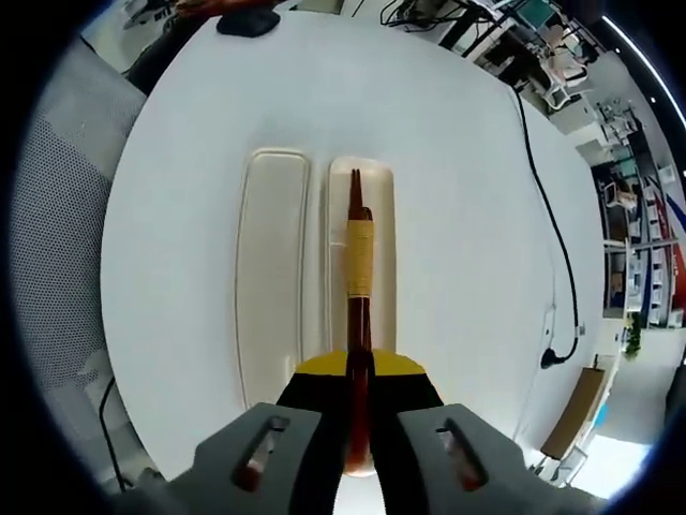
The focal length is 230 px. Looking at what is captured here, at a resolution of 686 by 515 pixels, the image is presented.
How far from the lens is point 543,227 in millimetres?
264

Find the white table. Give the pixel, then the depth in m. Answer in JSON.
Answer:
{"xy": [214, 97], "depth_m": 0.157}

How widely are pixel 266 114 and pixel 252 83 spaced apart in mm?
53

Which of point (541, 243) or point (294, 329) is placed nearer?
point (294, 329)

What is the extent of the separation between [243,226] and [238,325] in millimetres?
76

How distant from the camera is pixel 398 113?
0.676 ft

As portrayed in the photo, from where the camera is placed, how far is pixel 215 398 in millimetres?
136

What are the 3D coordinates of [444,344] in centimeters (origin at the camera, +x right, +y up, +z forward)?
(8.8, -9.0, 19.4)

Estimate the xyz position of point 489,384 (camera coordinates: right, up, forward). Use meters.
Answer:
(0.170, -0.166, 0.209)

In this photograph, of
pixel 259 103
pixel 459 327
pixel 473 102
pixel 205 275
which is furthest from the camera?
pixel 473 102

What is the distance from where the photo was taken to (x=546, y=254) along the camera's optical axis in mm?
260

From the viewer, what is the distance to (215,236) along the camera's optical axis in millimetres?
152

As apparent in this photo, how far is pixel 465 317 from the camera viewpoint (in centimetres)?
20.3

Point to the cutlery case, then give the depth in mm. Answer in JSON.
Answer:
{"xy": [269, 268], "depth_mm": 161}

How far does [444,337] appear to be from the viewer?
0.194 metres

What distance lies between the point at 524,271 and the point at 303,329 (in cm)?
27.8

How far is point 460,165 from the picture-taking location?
0.722ft

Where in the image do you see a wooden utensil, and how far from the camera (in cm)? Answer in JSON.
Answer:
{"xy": [359, 280], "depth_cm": 12.7}

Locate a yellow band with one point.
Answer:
(358,258)

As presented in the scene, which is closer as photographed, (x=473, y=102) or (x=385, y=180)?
(x=385, y=180)

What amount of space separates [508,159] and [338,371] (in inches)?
13.41
